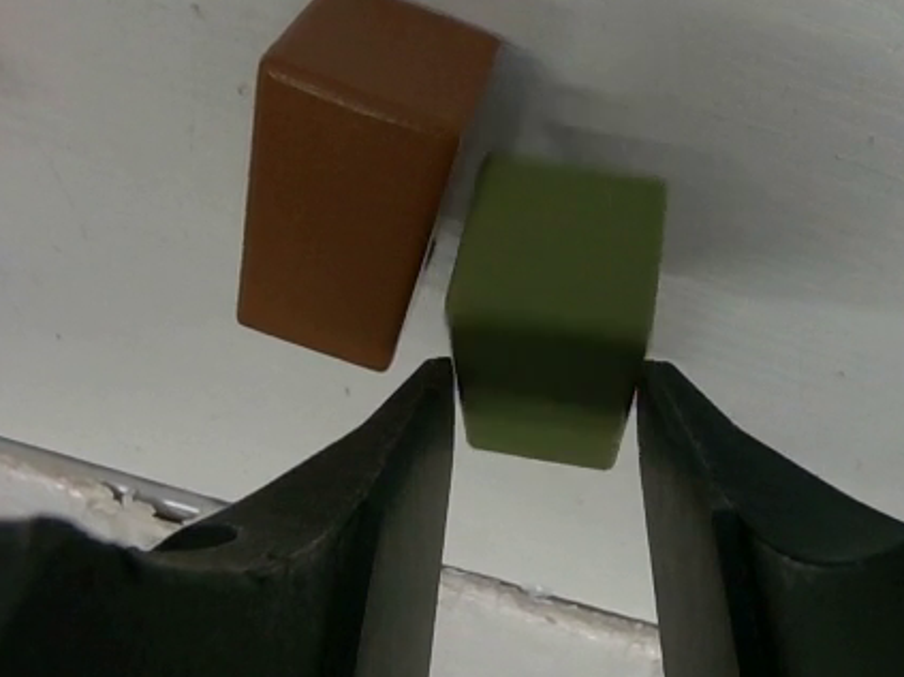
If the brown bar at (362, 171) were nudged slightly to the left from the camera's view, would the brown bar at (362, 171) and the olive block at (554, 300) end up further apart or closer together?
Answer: Further apart
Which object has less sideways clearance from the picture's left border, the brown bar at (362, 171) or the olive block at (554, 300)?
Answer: The brown bar
